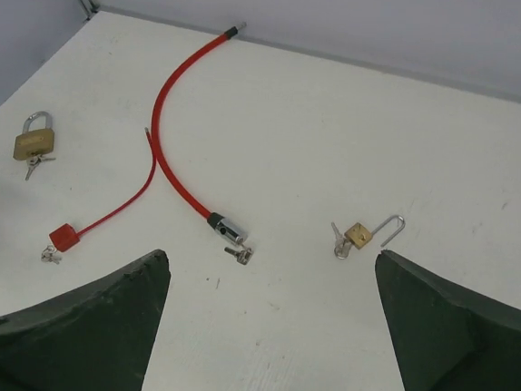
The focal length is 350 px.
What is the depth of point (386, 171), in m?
0.540
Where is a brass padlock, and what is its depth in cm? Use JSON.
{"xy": [37, 141], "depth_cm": 63.3}
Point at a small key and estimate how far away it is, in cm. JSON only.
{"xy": [34, 161], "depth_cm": 62.7}
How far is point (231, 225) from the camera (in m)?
0.502
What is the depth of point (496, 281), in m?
0.445
